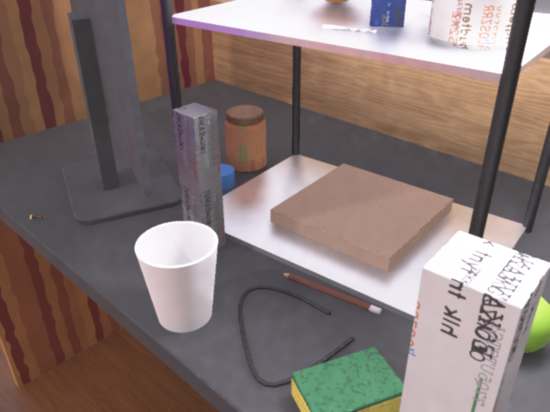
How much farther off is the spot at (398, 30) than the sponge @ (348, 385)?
3.2 in

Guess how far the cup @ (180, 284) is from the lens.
22.4 in

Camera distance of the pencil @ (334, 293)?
26.1 in

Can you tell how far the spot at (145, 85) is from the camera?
50.4 in

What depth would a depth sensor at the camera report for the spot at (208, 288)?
23.6 in

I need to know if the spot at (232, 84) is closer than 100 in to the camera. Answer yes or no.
Yes

